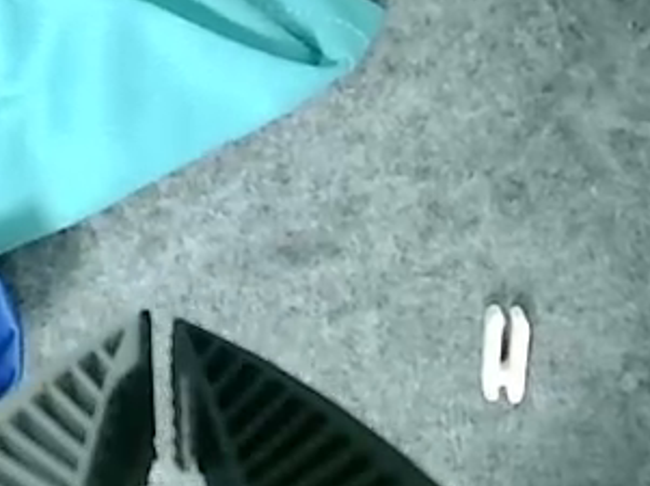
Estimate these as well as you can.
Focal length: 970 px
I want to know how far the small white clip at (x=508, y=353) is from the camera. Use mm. The small white clip at (x=508, y=353) sits about 243 mm away.
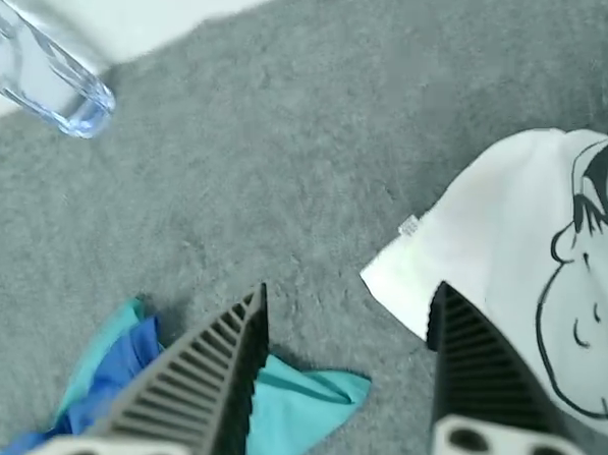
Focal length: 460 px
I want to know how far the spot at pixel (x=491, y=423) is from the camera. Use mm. The spot at pixel (x=491, y=423) sits about 78 mm away.
